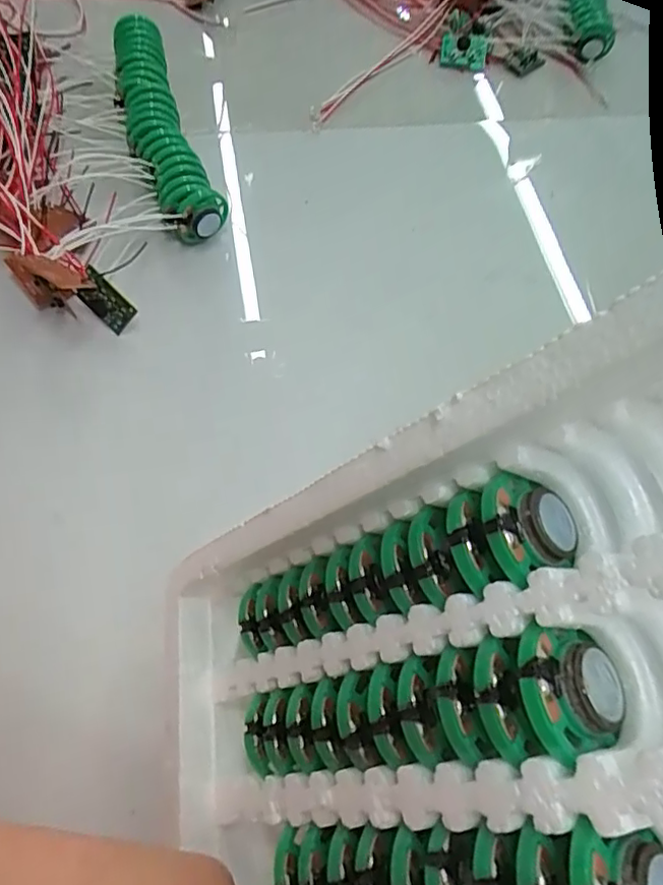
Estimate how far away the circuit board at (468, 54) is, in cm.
38.5
